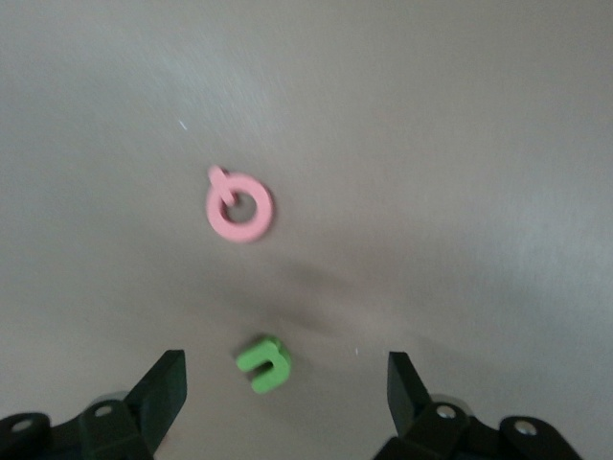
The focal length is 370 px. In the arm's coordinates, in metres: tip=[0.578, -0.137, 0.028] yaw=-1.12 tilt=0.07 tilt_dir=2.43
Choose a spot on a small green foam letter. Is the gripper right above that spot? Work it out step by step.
Small green foam letter: at (269, 350)
Going straight down, the gripper lands at: (294, 342)
Error right in the picture ≈ -0.013 m
Error up in the picture ≈ -0.001 m
Picture right, in the arm's axes = (cos(yaw), sin(yaw)) = (cos(-1.12), sin(-1.12)) = (0.436, -0.900)
Picture up, in the arm's axes = (-sin(yaw), cos(yaw)) = (0.900, 0.436)
Move = error right × picture right + error up × picture up = -0.013 × (0.436, -0.900) + (-0.001) × (0.900, 0.436) = (-0.007, 0.011) m
New position = tip + move = (0.578, -0.137) + (-0.007, 0.011) = (0.571, -0.126) m
Length of the move = √((-0.007)² + 0.011²) = 0.013 m
Lined up (within 0.02 m)? 0.013 < 0.02, so yes
